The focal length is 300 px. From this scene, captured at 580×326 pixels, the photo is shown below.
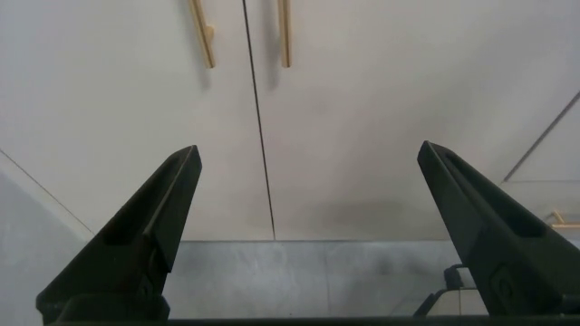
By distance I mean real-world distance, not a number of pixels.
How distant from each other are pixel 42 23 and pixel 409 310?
2.727 ft

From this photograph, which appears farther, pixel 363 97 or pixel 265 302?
pixel 265 302

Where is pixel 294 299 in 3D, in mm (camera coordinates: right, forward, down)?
(10, 721, 329)

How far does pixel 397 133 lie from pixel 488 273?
1.150 feet

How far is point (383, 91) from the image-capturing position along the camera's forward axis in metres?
0.357

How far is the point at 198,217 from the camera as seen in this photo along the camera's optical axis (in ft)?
1.913

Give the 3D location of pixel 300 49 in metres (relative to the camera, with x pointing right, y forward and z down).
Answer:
(0.011, 0.311, -0.125)

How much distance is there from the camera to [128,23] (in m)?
0.284

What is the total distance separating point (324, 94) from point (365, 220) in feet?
1.121

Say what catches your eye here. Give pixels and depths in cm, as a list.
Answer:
- white cabinet doors [363, 136]: 41.6 cm

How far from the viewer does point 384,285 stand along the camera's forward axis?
2.412ft

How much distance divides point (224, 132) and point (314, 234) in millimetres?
349

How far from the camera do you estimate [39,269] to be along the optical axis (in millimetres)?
561

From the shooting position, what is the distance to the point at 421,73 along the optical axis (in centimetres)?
33.8

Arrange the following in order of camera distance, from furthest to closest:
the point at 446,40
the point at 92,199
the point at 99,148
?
the point at 92,199, the point at 99,148, the point at 446,40

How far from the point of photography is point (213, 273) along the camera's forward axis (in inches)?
30.24

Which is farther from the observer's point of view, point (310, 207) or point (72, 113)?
point (310, 207)

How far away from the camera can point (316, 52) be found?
31.4 centimetres
